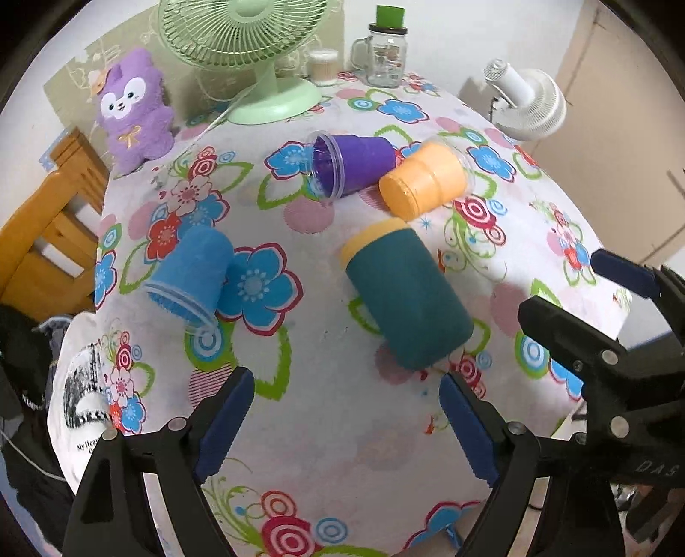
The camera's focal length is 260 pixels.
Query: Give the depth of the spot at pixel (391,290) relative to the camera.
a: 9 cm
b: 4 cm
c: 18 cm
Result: c
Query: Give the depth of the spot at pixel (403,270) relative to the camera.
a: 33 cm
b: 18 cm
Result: b
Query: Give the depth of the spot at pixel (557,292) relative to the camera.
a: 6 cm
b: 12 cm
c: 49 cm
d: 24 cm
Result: d
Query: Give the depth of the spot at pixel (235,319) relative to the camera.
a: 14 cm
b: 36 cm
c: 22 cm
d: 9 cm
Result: c
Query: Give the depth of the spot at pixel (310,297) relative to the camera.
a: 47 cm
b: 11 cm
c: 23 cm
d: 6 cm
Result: c
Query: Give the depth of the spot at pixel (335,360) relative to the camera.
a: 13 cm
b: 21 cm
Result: b
